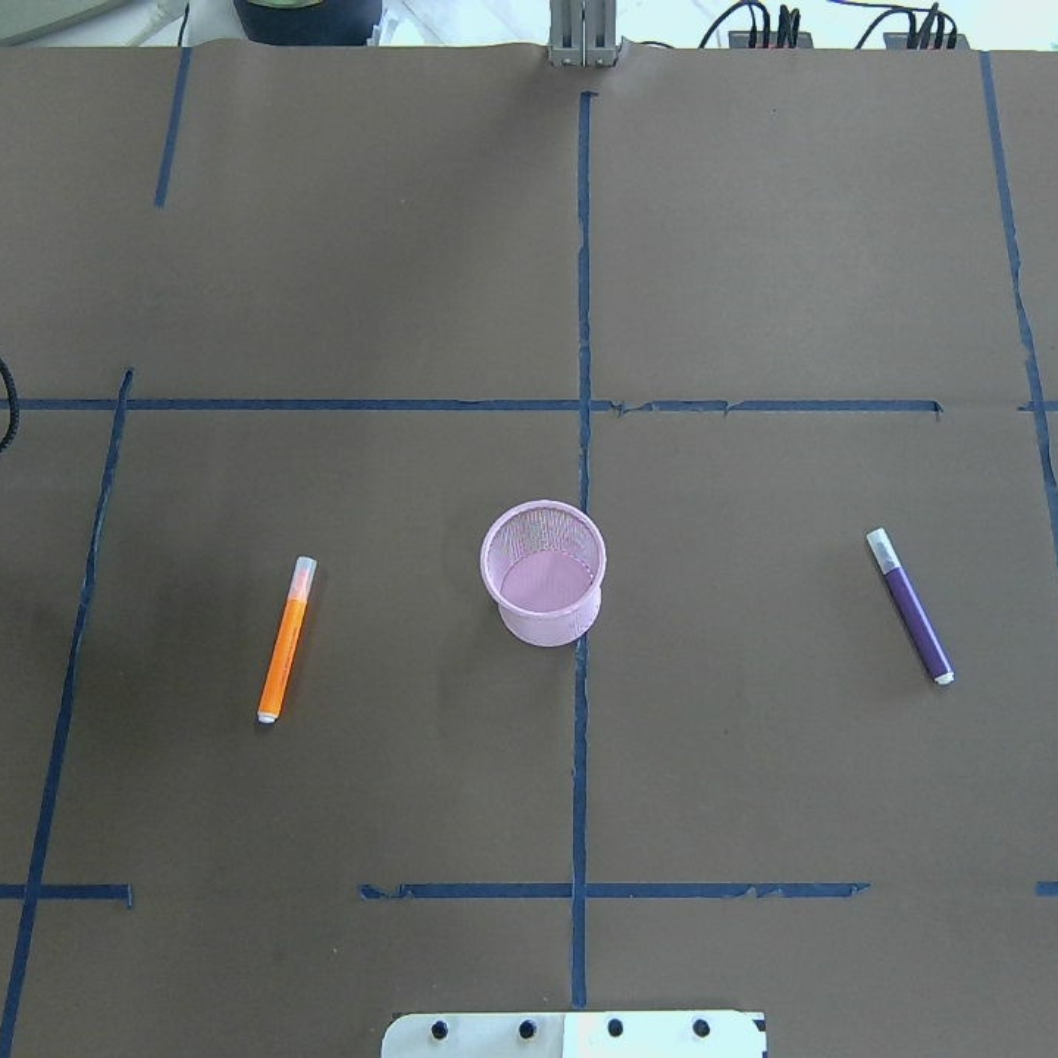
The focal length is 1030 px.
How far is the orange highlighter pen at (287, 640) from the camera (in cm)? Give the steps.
Edge pixels: (265, 723), (309, 557)
True size ≈ 13.6 cm
Apparent size = √((309 − 265)² + (723 − 557)²) = 172 px
Depth = focal length × true size ÷ apparent size = 1030 × 13.6 ÷ 172 = 81.4 cm
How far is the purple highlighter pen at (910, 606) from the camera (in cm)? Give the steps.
Edge pixels: (873, 529), (946, 684)
True size ≈ 13.6 cm
Apparent size = √((946 − 873)² + (684 − 529)²) = 171 px
Depth = focal length × true size ÷ apparent size = 1030 × 13.6 ÷ 171 = 81.9 cm
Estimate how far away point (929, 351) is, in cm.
92.4
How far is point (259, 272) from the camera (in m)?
0.941
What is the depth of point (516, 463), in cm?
88.0
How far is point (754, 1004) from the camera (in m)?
0.731
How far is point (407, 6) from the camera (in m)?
1.188
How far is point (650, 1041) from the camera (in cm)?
70.5
